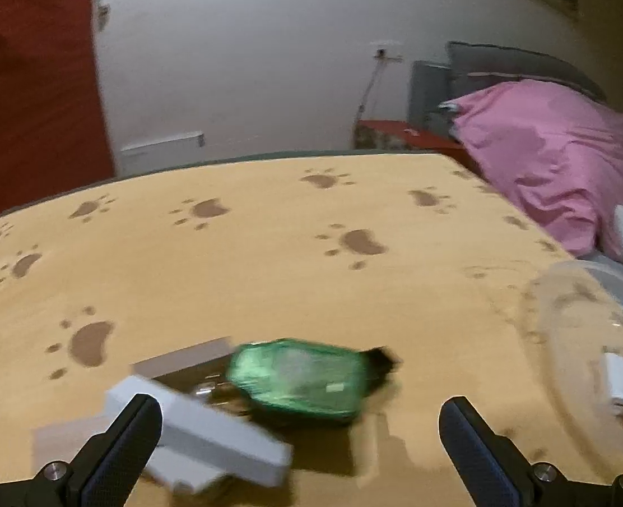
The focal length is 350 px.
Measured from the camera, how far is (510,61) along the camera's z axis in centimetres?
148.5

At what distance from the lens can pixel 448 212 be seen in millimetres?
392

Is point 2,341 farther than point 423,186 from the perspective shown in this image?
No

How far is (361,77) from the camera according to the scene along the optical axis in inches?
63.48

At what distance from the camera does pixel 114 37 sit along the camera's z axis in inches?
45.13

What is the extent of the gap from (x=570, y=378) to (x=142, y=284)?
0.36 meters

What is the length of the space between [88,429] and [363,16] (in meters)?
1.86

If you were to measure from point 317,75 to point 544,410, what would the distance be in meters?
1.70

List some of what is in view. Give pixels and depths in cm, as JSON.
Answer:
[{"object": "green case", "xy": [299, 378], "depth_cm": 16.0}, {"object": "white box", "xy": [208, 433], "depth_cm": 13.7}, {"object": "table", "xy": [241, 234], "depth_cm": 32.6}]

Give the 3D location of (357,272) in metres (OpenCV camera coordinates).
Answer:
(0.039, 0.016, 0.287)

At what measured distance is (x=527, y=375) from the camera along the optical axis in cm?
20.6

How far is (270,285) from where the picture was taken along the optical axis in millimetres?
269

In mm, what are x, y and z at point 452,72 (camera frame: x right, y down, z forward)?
(733, -972, 1534)

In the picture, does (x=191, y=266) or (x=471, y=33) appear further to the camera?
(x=471, y=33)

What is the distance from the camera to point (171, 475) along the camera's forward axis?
0.384ft

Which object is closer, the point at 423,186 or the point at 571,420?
the point at 571,420

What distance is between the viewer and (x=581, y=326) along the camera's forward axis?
0.25m

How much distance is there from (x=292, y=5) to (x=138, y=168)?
107.7 centimetres
